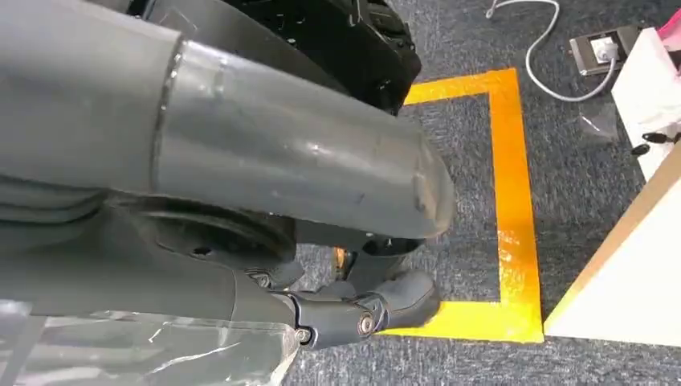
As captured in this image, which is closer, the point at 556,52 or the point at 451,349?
the point at 451,349

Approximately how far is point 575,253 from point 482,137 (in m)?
0.332

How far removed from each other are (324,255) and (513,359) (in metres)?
0.440

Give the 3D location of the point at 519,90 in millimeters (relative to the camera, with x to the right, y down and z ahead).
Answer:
(455, -266, 876)

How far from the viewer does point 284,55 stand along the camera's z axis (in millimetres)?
228

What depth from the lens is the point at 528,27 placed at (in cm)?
97.9

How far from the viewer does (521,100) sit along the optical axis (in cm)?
85.7

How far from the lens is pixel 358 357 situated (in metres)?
0.709

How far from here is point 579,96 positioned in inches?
31.81

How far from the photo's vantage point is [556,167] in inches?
29.13

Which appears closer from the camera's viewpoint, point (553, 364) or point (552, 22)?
point (553, 364)

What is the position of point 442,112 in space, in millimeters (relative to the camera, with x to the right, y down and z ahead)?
(271, -223, 929)

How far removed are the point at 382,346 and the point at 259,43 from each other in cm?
64.6

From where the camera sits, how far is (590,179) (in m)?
0.701

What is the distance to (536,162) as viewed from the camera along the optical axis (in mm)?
762

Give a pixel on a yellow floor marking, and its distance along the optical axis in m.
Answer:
(514, 209), 0.730 m

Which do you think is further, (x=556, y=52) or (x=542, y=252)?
(x=556, y=52)

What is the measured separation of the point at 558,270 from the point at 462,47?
0.696 metres
